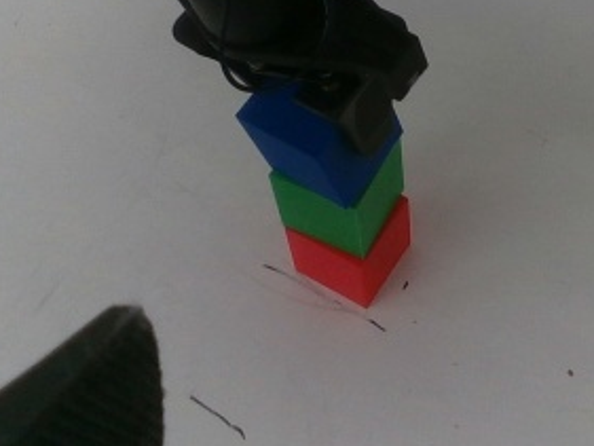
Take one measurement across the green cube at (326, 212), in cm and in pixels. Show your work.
True size ~ 6.2 cm
Opposite edges: (284, 222), (398, 196)
Apparent size = sqrt((398 - 284)**2 + (222 - 196)**2) = 117 px
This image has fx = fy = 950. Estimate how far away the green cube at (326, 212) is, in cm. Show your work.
Distance = focal length * true size / apparent size = 950 * 6.2 / 117 = 50.3 cm
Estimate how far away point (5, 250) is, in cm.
57.3
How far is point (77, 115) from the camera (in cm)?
63.5
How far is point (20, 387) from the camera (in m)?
0.09
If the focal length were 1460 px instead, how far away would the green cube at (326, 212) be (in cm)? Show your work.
Distance = focal length * true size / apparent size = 1460 * 6.2 / 117 = 77.4 cm
